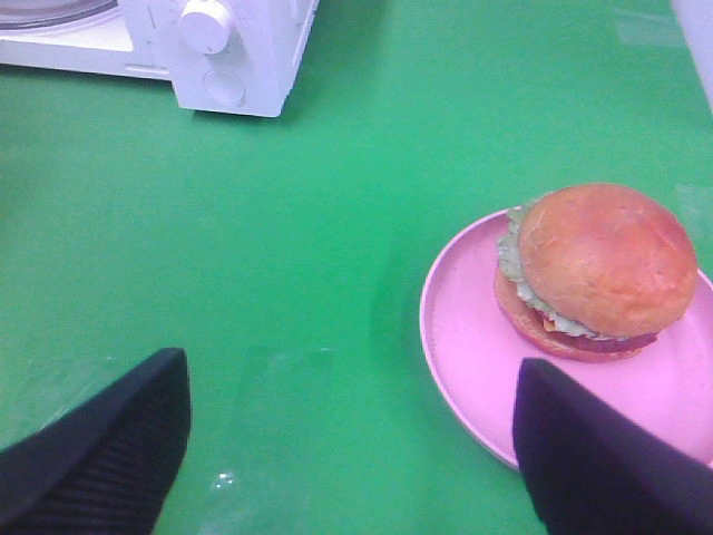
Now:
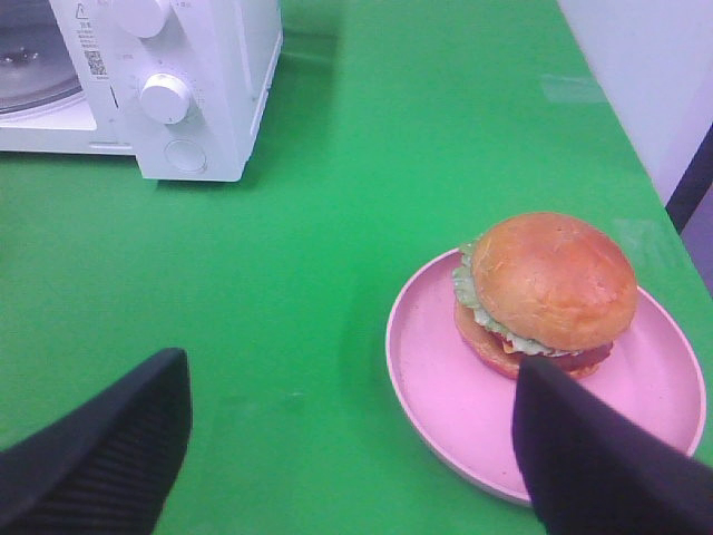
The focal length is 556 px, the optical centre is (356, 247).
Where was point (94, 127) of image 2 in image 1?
[130, 48]
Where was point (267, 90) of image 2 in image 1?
[313, 13]
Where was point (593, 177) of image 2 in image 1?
[660, 136]
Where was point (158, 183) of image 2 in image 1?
[195, 113]
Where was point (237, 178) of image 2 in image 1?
[277, 114]
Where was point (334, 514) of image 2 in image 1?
[356, 473]
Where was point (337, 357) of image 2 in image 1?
[368, 314]
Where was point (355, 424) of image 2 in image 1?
[383, 385]
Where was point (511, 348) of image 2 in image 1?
[553, 327]
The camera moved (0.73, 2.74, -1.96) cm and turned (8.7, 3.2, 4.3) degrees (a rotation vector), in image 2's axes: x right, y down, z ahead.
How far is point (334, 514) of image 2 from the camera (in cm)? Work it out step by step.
Match in image 1: (356, 473)
Lens distortion: small
Corrected for the turn = (356, 473) rotated by (-8.7, -3.2, -4.3) degrees = (345, 579)
Parallax in y = 579 − 514 = 65 px
Pixels from centre = 579 − 247 = 332 px
Depth = (focal length × move down − pixels from centre × move ahead) ÷ parallax = (556 × 2.74 − 332 × (-1.96)) ÷ 65 = (1523.44 − (-650.72)) ÷ 65 = 2174.16 ÷ 65 = 33.4 cm
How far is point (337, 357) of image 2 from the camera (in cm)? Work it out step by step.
Match in image 1: (368, 314)
Lens distortion: small
Corrected for the turn = (368, 314) rotated by (-8.7, -3.2, -4.3) degrees = (345, 402)
Parallax in y = 402 − 357 = 45 px
Pixels from centre = 402 − 247 = 155 px
Depth = (focal length × move down − pixels from centre × move ahead) ÷ parallax = (556 × 2.74 − 155 × (-1.96)) ÷ 45 = (1523.44 − (-303.8)) ÷ 45 = 1827.24 ÷ 45 = 40.6 cm
